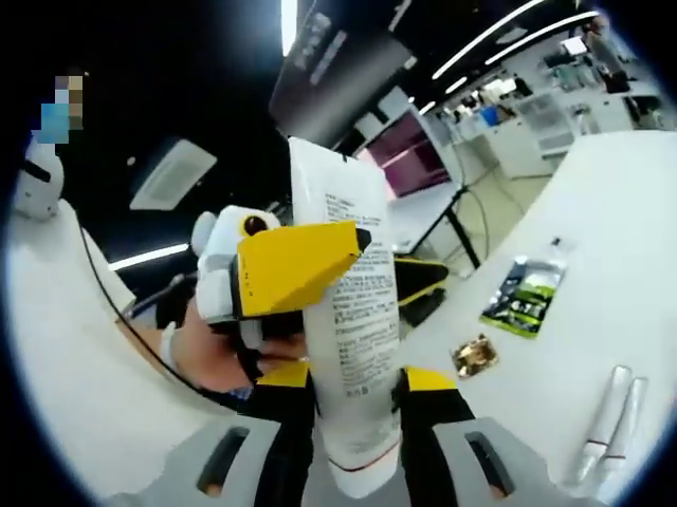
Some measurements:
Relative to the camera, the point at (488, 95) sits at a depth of 112.1 inches.
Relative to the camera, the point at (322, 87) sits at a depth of 19.0 inches.
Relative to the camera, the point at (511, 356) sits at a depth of 8.9 inches.
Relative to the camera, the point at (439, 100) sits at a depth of 142.8 inches.
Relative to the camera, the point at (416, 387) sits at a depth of 3.2 inches.
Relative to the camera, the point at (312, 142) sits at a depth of 27.3 inches.
